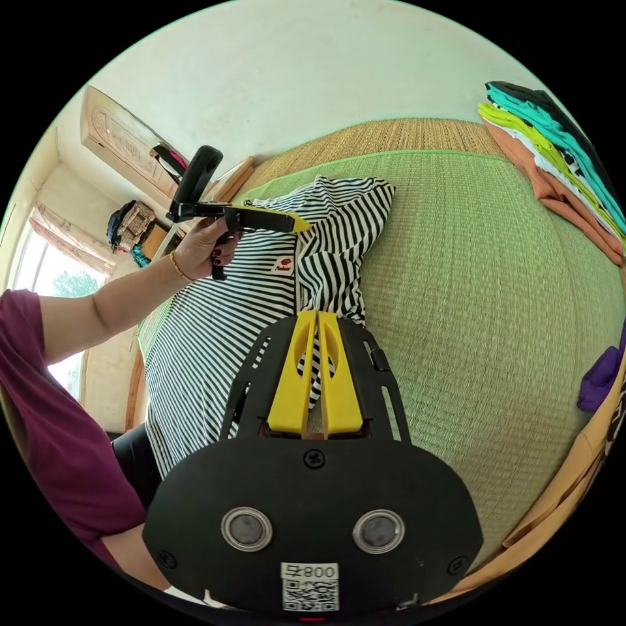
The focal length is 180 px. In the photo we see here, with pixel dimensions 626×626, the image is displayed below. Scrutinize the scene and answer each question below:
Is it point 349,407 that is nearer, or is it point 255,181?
point 349,407

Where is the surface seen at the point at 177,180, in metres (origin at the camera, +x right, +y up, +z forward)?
(-0.980, 0.995, 0.860)

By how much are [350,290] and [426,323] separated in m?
0.093

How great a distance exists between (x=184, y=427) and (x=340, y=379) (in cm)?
39.6

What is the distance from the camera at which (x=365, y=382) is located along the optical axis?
74 mm

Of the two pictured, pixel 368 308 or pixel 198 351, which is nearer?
pixel 368 308

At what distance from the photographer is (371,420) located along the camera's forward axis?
0.061 m

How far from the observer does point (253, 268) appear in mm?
350

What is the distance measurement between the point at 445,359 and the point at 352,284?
0.434 ft

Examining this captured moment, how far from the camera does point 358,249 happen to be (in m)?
0.222

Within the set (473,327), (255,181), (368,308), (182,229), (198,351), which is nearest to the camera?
(473,327)

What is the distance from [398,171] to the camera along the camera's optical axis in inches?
10.30

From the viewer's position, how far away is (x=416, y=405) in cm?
14.3

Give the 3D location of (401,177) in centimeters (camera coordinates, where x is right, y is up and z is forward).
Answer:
(16.6, 26.2, 25.4)

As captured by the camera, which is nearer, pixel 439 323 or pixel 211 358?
pixel 439 323

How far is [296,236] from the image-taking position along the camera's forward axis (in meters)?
0.318

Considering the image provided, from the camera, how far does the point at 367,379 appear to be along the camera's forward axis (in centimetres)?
7.5

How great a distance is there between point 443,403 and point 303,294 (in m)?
0.211

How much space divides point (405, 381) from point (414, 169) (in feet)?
1.214

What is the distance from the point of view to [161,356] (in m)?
0.456

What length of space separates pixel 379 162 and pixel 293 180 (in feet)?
0.815

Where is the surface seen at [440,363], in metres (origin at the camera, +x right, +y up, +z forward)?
(0.123, -0.044, 0.146)

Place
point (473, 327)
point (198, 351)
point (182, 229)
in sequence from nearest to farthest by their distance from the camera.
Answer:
point (473, 327) → point (198, 351) → point (182, 229)
